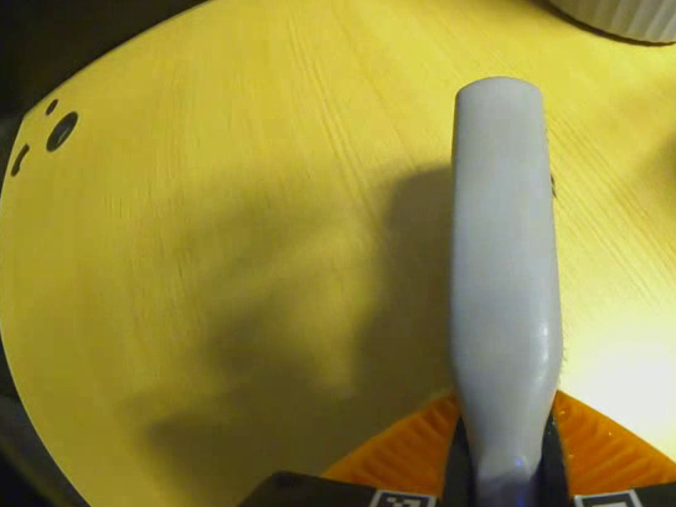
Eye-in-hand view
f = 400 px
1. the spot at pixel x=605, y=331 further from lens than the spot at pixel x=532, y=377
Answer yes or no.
Yes
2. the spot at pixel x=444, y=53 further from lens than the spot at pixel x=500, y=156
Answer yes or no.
Yes
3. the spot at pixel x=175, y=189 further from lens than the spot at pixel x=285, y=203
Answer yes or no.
Yes
